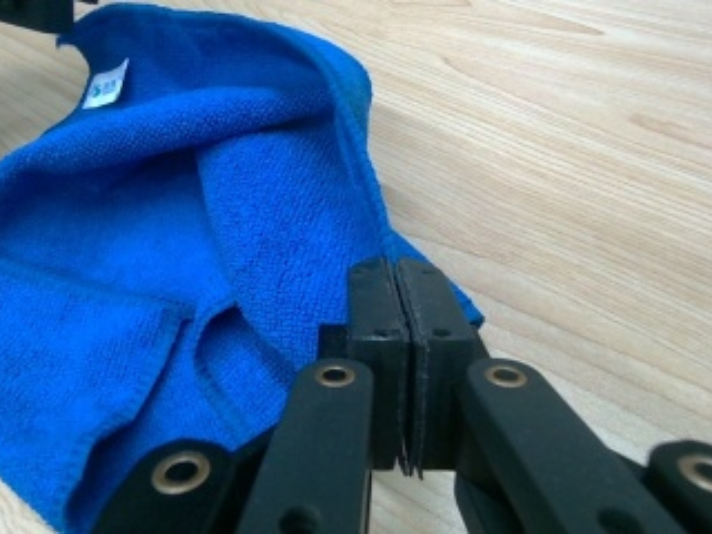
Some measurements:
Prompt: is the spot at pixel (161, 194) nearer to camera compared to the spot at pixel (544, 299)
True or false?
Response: False

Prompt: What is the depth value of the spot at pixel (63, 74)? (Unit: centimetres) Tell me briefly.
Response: It's roughly 29.0cm from the lens.

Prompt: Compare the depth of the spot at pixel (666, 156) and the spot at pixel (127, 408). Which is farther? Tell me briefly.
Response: The spot at pixel (666, 156), I'd say.

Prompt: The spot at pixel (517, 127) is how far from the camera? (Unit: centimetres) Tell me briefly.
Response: The spot at pixel (517, 127) sits about 20.4cm away.

